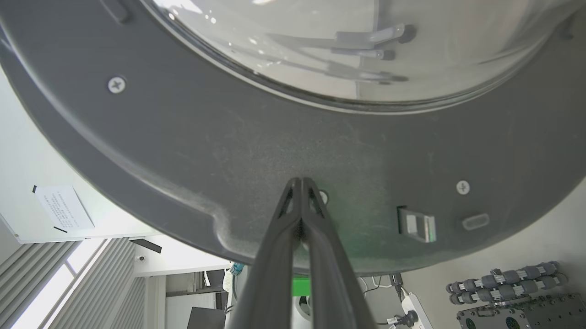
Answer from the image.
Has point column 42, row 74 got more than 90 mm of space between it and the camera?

yep

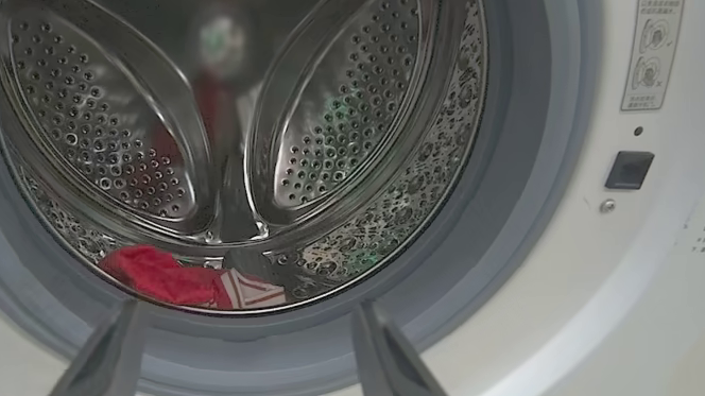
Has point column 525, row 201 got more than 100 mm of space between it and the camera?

yep

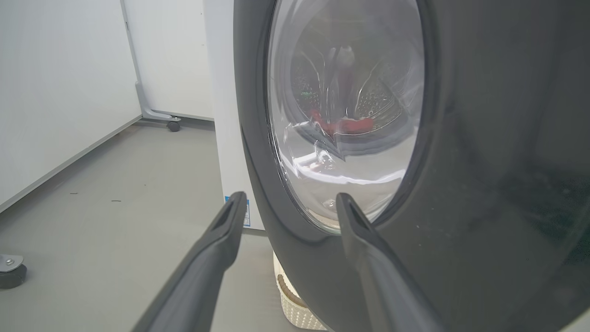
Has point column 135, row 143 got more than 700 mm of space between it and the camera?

yep

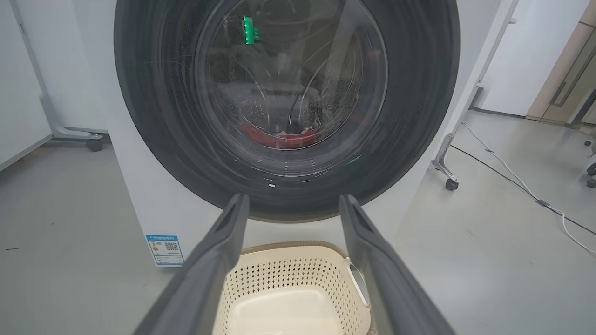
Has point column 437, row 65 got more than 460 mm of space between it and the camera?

nope

